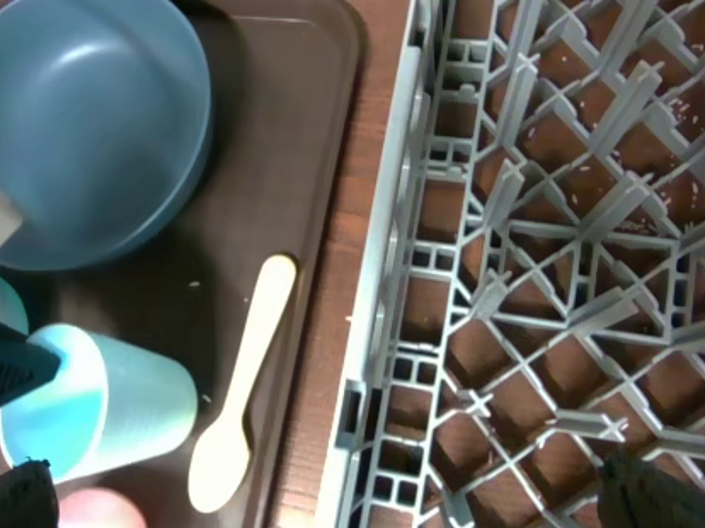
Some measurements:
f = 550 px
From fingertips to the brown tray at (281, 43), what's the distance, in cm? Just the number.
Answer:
36.3
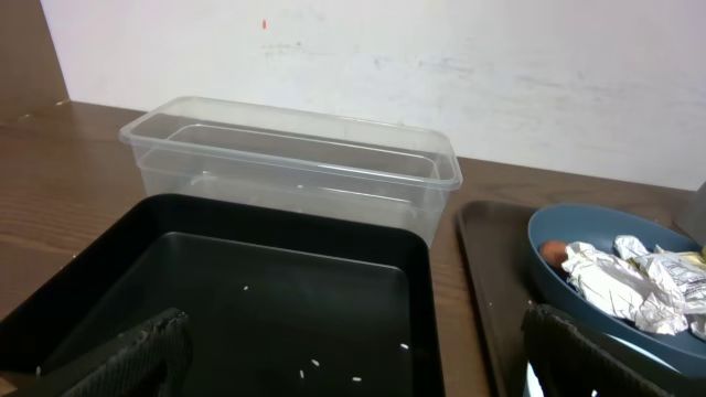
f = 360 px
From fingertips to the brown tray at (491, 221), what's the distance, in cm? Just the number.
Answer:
39.7
